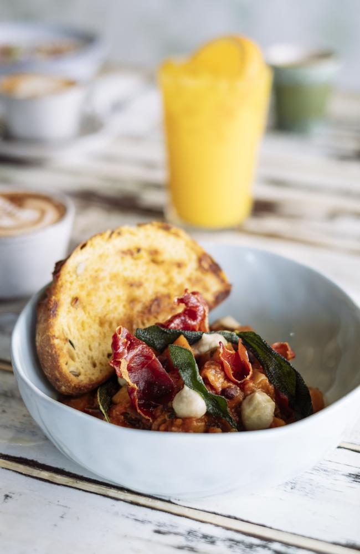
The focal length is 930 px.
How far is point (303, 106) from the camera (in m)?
1.01
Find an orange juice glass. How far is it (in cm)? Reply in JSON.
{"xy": [214, 131], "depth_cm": 76.8}
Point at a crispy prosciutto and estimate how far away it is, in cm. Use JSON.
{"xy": [140, 372], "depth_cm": 50.5}
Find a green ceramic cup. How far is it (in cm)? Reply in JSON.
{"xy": [301, 85], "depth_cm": 99.0}
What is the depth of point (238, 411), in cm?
50.3
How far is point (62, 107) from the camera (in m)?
0.94
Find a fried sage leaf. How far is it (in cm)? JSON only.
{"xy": [171, 335], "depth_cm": 53.0}
